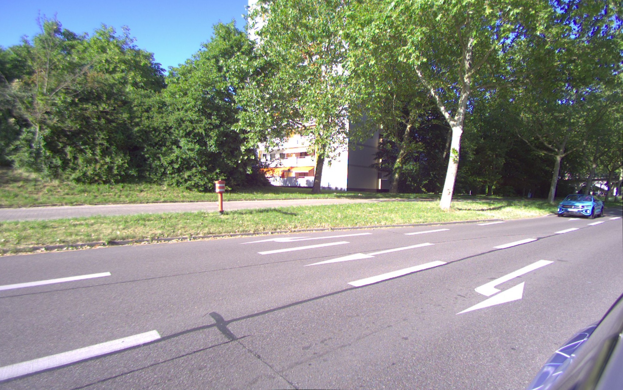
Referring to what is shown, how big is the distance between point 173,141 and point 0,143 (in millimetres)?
7673

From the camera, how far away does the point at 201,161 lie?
1918cm

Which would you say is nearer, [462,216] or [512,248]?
[512,248]

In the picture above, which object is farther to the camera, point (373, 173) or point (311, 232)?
point (373, 173)

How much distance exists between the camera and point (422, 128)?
127 feet

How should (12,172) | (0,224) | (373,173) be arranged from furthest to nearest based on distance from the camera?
1. (373,173)
2. (12,172)
3. (0,224)

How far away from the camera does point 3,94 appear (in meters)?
16.2

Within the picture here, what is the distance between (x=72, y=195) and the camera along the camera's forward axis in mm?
14124

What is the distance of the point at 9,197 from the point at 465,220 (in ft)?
64.8

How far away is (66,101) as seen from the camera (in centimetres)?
1477

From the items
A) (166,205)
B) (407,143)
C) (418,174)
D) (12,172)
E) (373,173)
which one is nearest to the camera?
(166,205)

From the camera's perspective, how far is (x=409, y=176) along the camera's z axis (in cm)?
3476

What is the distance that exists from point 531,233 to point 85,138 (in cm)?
2039

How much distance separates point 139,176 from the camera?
705 inches

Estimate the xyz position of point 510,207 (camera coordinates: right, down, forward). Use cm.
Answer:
(1443, 107, 2284)

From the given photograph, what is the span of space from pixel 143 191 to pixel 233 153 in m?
5.72

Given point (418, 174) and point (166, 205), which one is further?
point (418, 174)

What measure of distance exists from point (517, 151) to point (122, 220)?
4865cm

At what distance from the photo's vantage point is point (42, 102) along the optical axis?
48.5 ft

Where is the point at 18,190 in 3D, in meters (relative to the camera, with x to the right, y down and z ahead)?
(-12.28, -0.03, 13.70)

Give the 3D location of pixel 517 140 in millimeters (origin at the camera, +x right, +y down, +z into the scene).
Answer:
(28021, -6549, 43004)

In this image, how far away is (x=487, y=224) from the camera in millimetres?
14591

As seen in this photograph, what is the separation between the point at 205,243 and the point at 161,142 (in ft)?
39.6
